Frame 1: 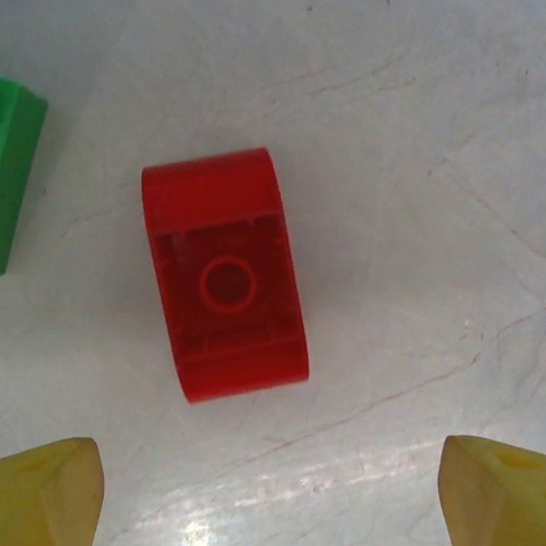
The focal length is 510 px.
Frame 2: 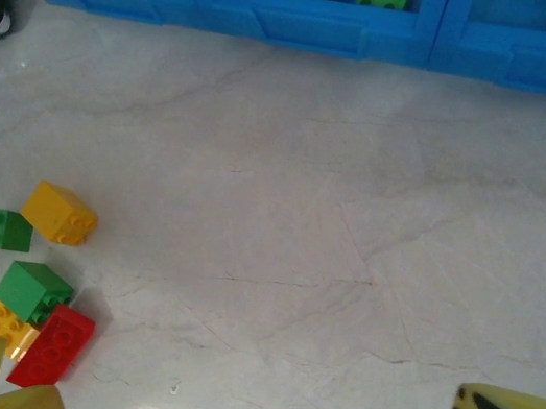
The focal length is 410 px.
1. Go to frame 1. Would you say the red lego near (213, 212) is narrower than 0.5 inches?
No
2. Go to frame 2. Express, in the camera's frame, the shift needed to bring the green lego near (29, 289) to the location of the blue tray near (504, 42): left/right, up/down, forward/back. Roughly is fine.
12 inches to the right / 5 inches up / 4 inches back
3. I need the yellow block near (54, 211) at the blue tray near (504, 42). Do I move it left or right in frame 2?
Right
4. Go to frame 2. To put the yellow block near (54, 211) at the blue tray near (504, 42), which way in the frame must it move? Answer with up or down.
Up
